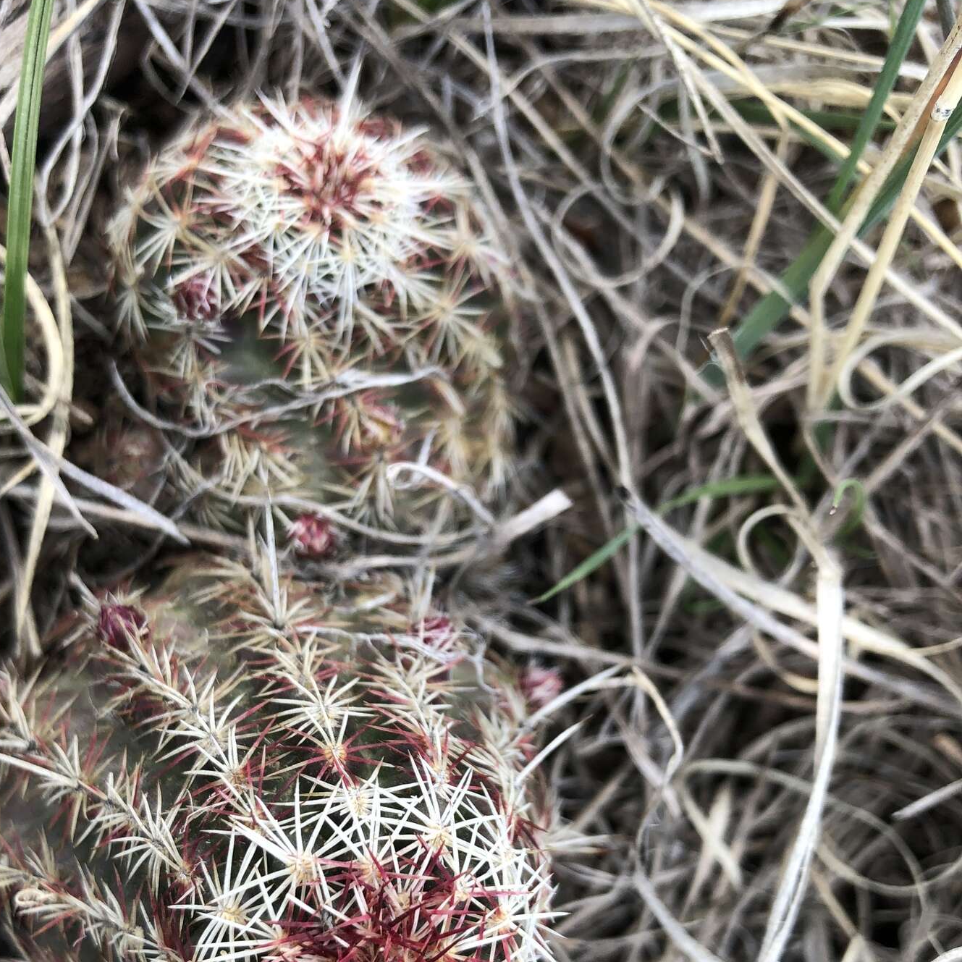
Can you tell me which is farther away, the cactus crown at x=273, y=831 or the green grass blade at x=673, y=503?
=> The green grass blade is further.
